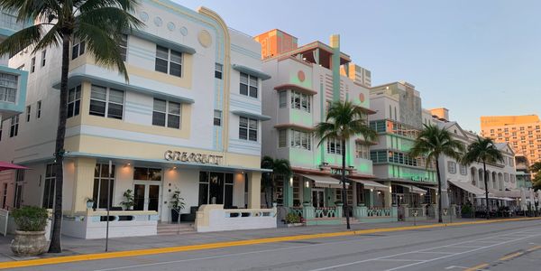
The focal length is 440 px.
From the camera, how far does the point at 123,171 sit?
23656 millimetres

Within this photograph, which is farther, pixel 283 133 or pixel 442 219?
pixel 442 219

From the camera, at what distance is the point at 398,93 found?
1870 inches

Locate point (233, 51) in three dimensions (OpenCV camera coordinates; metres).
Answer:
(-2.52, -5.62, 29.72)

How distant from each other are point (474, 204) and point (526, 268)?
5746 centimetres

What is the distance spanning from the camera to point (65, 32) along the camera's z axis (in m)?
16.1

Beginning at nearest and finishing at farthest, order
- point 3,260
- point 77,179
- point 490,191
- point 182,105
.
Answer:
point 3,260 → point 77,179 → point 182,105 → point 490,191

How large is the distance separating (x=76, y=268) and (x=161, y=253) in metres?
3.99

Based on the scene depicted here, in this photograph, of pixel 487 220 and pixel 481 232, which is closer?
pixel 481 232

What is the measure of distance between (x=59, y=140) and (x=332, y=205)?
2584 centimetres

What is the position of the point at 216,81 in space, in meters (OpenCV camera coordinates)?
(-3.45, -3.45, 28.41)

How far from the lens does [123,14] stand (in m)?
16.2

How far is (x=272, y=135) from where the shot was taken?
112ft

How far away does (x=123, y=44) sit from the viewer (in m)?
23.8

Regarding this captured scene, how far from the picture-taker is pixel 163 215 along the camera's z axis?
25.2 metres

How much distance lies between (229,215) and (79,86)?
1074 cm

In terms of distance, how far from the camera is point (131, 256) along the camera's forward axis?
48.6ft

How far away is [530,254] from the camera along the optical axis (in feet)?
49.1

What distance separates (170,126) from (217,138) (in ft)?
11.1

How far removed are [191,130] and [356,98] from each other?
19321 mm

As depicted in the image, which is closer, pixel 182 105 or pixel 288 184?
pixel 182 105

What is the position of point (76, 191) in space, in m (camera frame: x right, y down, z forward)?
(-9.27, 2.64, 21.05)

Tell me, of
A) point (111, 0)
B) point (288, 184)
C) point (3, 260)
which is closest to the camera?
point (3, 260)
